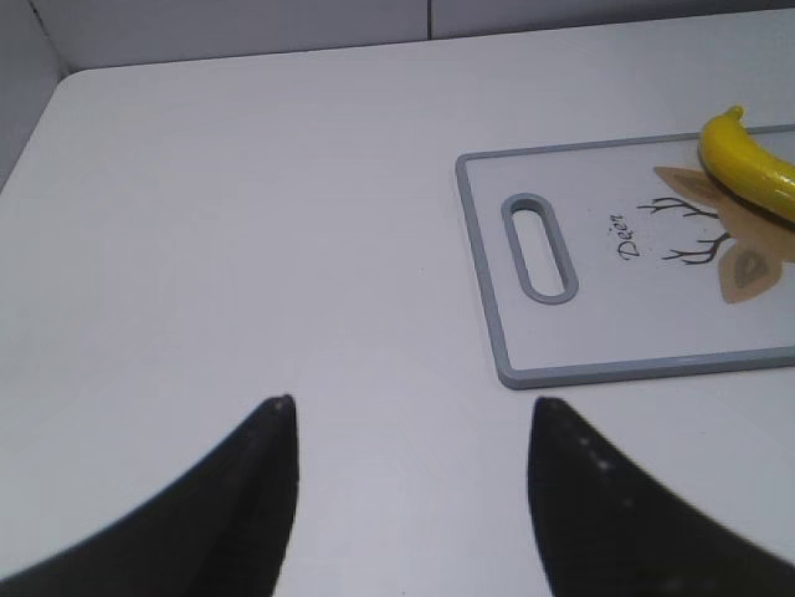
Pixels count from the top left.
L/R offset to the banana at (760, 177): right 25.8 cm
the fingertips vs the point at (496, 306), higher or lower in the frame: lower
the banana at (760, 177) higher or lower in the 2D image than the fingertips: higher
